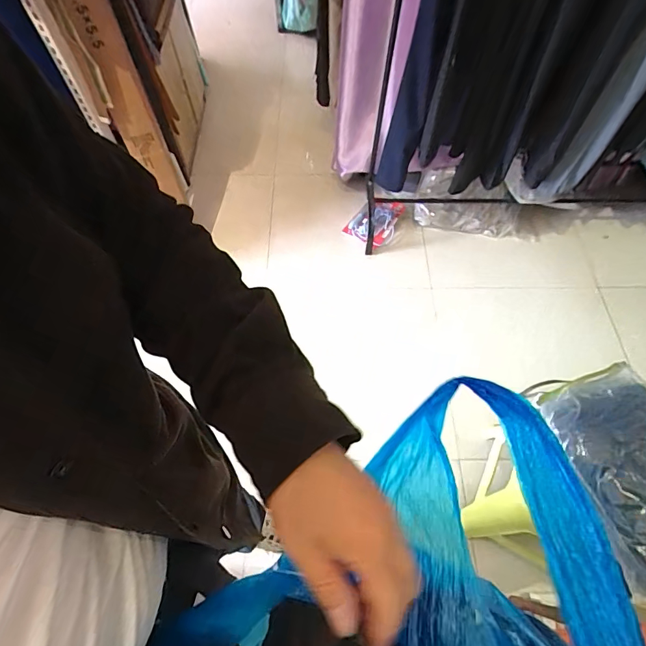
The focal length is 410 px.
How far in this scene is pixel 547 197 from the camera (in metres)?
1.267

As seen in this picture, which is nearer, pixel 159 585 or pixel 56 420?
pixel 56 420

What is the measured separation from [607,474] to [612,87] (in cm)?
89.6

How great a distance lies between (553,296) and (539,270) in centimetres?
12.1

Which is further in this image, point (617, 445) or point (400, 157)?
point (400, 157)

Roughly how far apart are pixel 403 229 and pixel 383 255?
0.153m

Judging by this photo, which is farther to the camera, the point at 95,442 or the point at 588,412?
the point at 588,412

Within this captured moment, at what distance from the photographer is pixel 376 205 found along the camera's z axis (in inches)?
60.51

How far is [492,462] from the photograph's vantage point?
1.146 metres

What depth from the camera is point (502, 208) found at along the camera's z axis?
1.409 m

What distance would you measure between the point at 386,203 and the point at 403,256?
210mm

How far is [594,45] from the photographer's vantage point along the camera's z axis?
36.44 inches

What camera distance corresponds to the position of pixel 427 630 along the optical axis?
10.53 inches

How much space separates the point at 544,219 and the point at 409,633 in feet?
4.925

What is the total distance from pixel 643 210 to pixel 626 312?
1.159 ft

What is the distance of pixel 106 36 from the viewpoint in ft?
3.566

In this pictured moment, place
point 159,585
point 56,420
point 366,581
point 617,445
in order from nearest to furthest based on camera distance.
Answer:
point 56,420 → point 366,581 → point 159,585 → point 617,445

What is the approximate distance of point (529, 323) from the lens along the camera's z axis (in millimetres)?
1425

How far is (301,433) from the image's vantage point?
272 mm

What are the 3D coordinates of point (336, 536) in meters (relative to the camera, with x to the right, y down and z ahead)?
(0.008, 0.121, 0.235)

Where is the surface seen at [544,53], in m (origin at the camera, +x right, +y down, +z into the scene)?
(0.548, -0.665, 1.022)

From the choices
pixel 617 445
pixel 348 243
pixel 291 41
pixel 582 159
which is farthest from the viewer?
pixel 291 41

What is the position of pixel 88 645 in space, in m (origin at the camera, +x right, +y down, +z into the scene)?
(-0.130, 0.179, 0.230)
